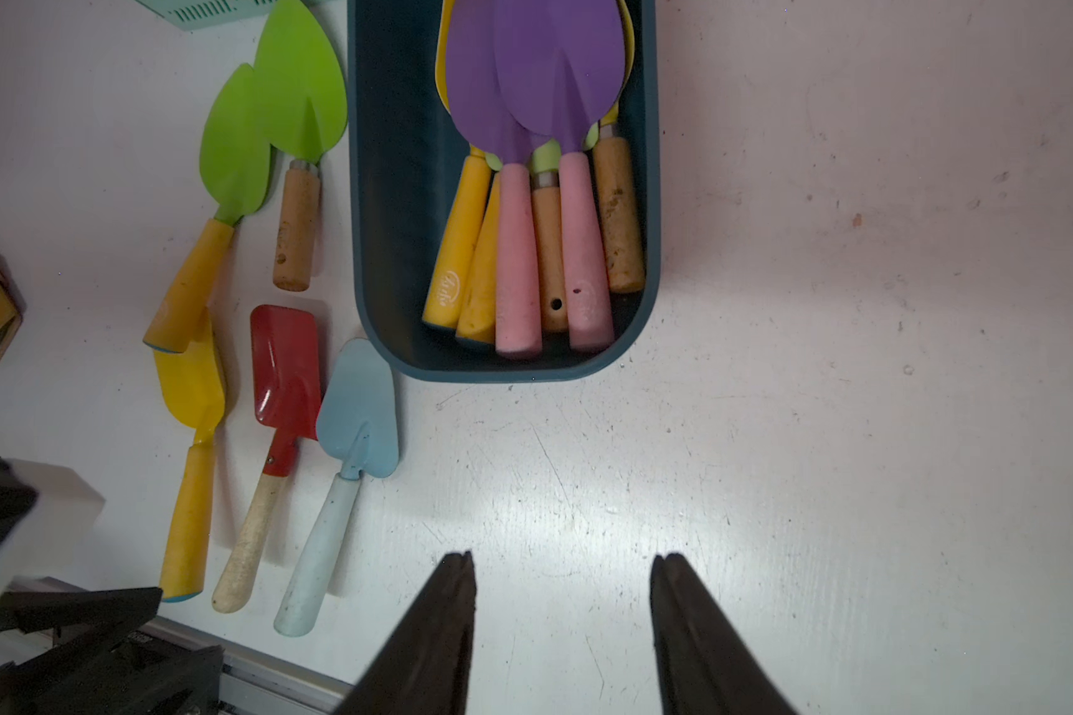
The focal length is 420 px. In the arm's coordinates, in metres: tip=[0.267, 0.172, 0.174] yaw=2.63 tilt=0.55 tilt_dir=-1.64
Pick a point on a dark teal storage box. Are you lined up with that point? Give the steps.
Dark teal storage box: pixel (406, 142)
Going straight down, the gripper lands at: (644, 437)
Offset right in the picture: about -0.144 m
Offset up in the picture: about 0.171 m
Picture right, in the arm's axes = (cos(yaw), sin(yaw)) = (cos(2.63), sin(2.63)) = (-0.872, 0.490)
Picture up, in the arm's axes = (-sin(yaw), cos(yaw)) = (-0.490, -0.872)
Move = offset right * picture right + offset up * picture up = -0.144 * (-0.872, 0.490) + 0.171 * (-0.490, -0.872) = (0.042, -0.220) m
New position = tip + move = (0.267, 0.172) + (0.042, -0.220) = (0.309, -0.048) m
Distance to move = sqrt(0.042^2 + (-0.220)^2) = 0.224 m
Lined up (within 0.02 m)? 0.224 >= 0.02, so no
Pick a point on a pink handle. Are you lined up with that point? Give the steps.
Pink handle: pixel (589, 314)
Going straight down, the gripper lands at: (644, 437)
Offset right in the picture: about -0.025 m
Offset up in the picture: about 0.067 m
Picture right, in the arm's axes = (cos(yaw), sin(yaw)) = (cos(2.63), sin(2.63)) = (-0.872, 0.490)
Picture up, in the arm's axes = (-sin(yaw), cos(yaw)) = (-0.490, -0.872)
Move = offset right * picture right + offset up * picture up = -0.025 * (-0.872, 0.490) + 0.067 * (-0.490, -0.872) = (-0.011, -0.071) m
New position = tip + move = (0.267, 0.172) + (-0.011, -0.071) = (0.256, 0.101) m
Distance to move = sqrt((-0.011)^2 + (-0.071)^2) = 0.072 m
Lined up (within 0.02 m)? 0.072 >= 0.02, so no
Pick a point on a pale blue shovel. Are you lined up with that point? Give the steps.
Pale blue shovel: pixel (357, 417)
Going straight down, the gripper lands at: (644, 437)
Offset right in the picture: about -0.205 m
Offset up in the picture: about 0.004 m
Picture right, in the arm's axes = (cos(yaw), sin(yaw)) = (cos(2.63), sin(2.63)) = (-0.872, 0.490)
Picture up, in the arm's axes = (-sin(yaw), cos(yaw)) = (-0.490, -0.872)
Move = offset right * picture right + offset up * picture up = -0.205 * (-0.872, 0.490) + 0.004 * (-0.490, -0.872) = (0.177, -0.104) m
New position = tip + move = (0.267, 0.172) + (0.177, -0.104) = (0.444, 0.068) m
Distance to move = sqrt(0.177^2 + (-0.104)^2) = 0.205 m
Lined up (within 0.02 m)? 0.205 >= 0.02, so no
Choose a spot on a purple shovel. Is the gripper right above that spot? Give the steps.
Purple shovel: pixel (556, 18)
Going straight down, the gripper lands at: (644, 437)
Offset right in the picture: about -0.040 m
Offset up in the picture: about 0.213 m
Picture right, in the arm's axes = (cos(yaw), sin(yaw)) = (cos(2.63), sin(2.63)) = (-0.872, 0.490)
Picture up, in the arm's axes = (-sin(yaw), cos(yaw)) = (-0.490, -0.872)
Move = offset right * picture right + offset up * picture up = -0.040 * (-0.872, 0.490) + 0.213 * (-0.490, -0.872) = (-0.069, -0.205) m
New position = tip + move = (0.267, 0.172) + (-0.069, -0.205) = (0.198, -0.033) m
Distance to move = sqrt((-0.069)^2 + (-0.205)^2) = 0.216 m
Lined up (within 0.02 m)? 0.216 >= 0.02, so no
